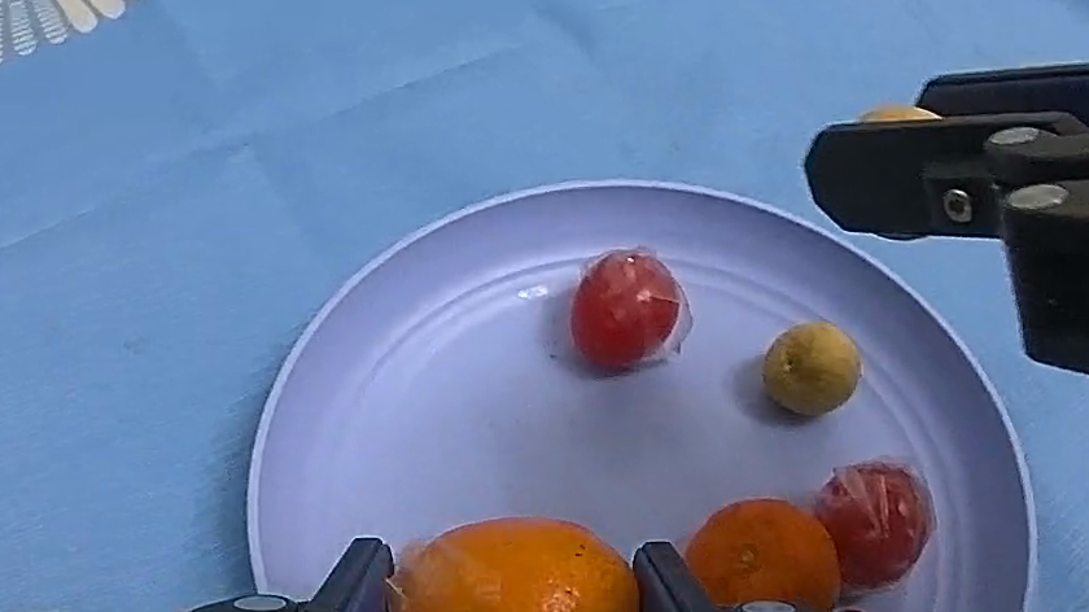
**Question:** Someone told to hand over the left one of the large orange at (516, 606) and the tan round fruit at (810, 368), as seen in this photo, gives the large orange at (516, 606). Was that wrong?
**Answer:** No

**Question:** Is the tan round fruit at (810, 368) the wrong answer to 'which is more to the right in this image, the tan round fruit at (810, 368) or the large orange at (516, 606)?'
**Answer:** No

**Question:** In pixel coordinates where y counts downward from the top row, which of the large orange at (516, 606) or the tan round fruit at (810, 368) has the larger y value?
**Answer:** The large orange

